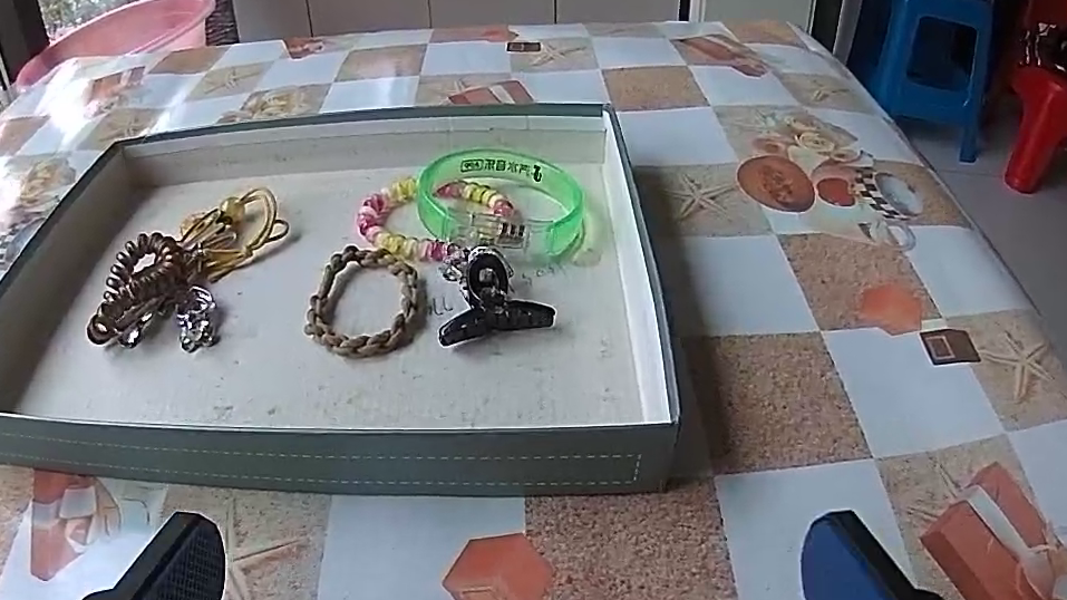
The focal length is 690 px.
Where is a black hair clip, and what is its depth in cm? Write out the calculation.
Pixel: (482, 270)
Edge pixels: (482, 248), (498, 331)
Span in the image = √((498 - 482)² + (331 - 248)²) = 85 px
Actual span ≈ 3.3 cm
Depth = focal length × actual span / span in the image = 690 × 3.3 / 85 = 26.8 cm
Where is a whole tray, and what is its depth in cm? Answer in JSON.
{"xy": [569, 406], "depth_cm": 24.3}
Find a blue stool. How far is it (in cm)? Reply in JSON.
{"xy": [909, 74], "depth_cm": 140.4}
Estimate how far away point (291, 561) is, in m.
0.203
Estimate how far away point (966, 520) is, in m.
0.196
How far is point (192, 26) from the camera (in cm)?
95.9
